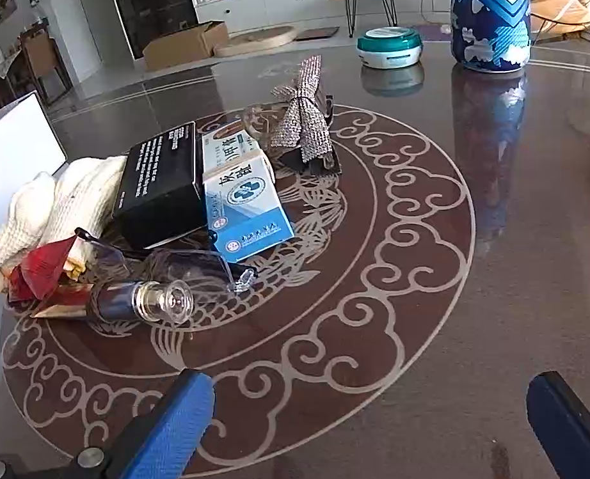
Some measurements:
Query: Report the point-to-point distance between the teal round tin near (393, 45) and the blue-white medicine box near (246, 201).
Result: roughly 27.1 centimeters
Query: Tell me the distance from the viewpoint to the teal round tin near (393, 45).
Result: roughly 36.8 centimeters
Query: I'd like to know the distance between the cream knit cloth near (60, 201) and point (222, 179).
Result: roughly 13.1 centimeters
